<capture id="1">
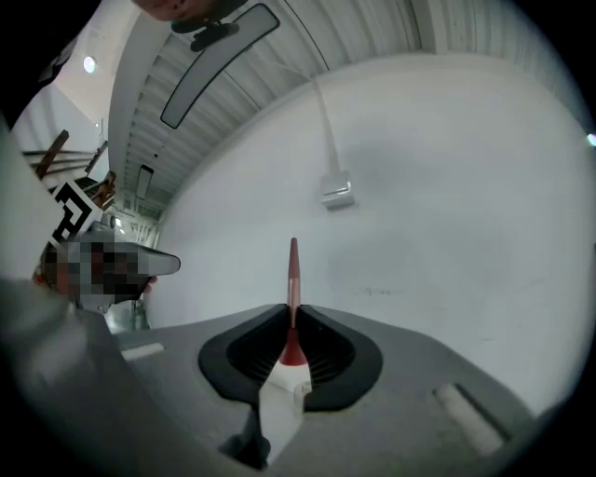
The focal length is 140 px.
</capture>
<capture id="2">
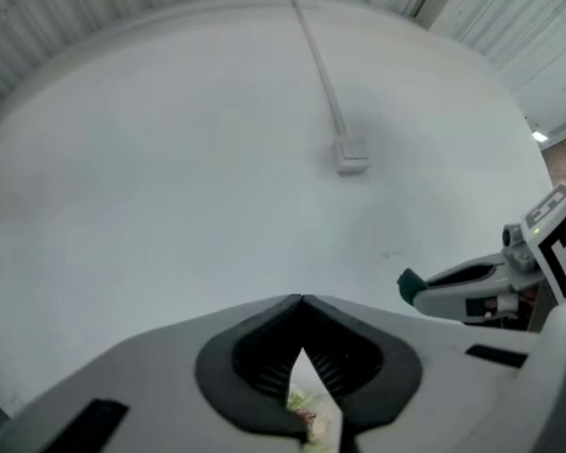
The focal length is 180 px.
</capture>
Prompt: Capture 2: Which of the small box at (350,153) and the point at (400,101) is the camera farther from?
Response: the point at (400,101)

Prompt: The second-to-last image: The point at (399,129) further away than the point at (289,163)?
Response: nope

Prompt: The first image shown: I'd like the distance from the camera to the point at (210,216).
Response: 78 cm

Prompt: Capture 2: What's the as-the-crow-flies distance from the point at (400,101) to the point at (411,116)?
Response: 7 cm

